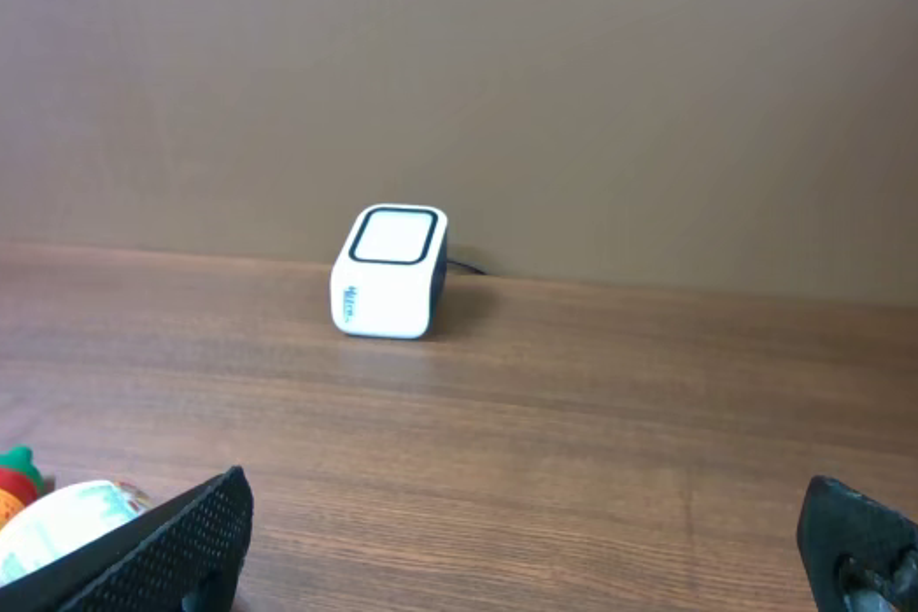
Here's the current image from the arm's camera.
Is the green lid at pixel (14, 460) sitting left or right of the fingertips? left
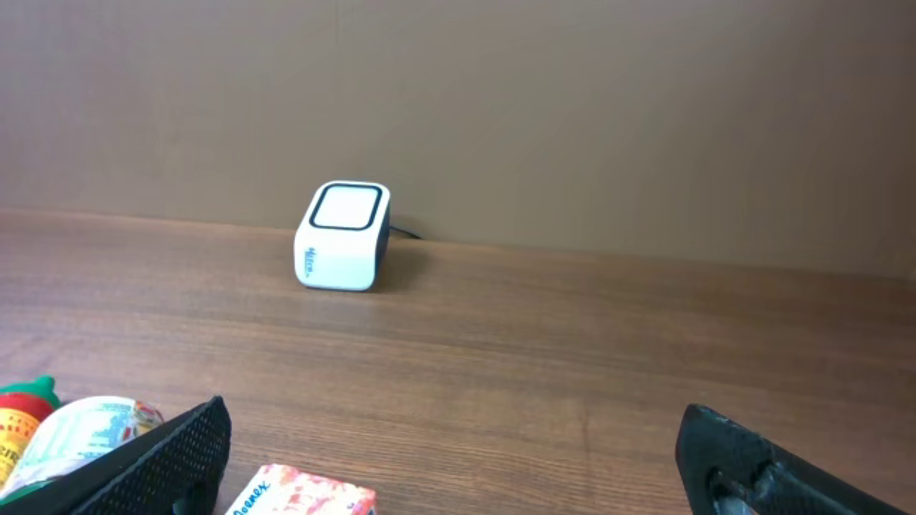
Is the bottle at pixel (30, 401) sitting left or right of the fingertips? left
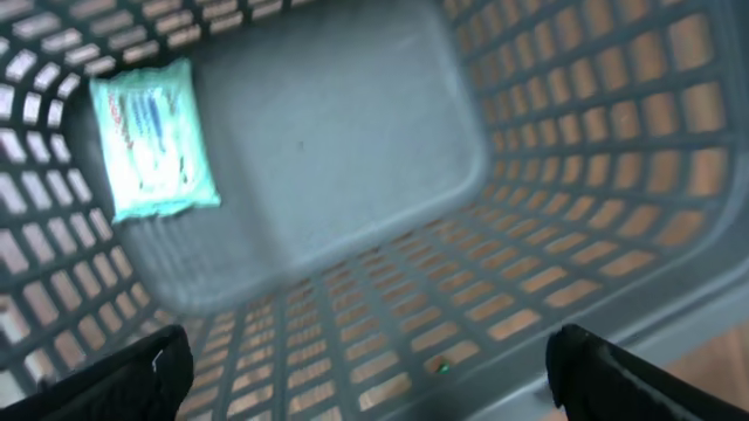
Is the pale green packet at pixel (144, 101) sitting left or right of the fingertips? left
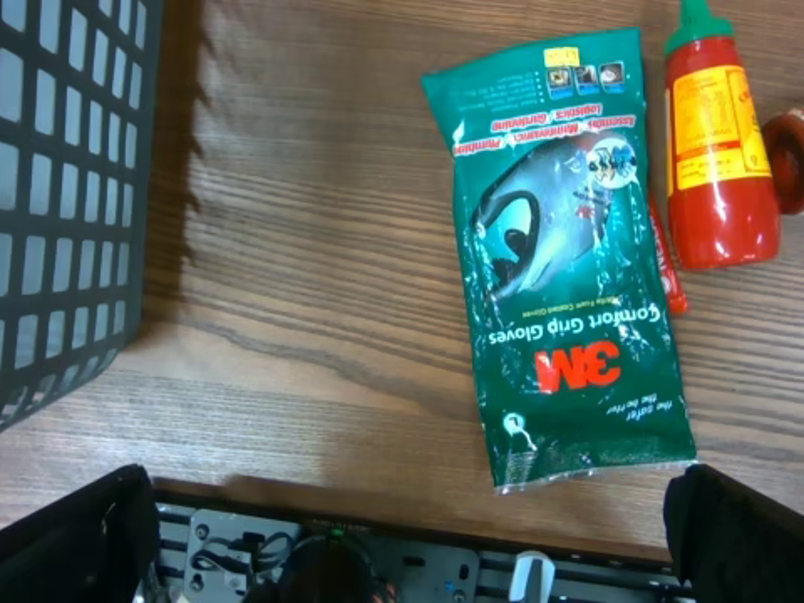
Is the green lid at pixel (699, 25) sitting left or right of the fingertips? right
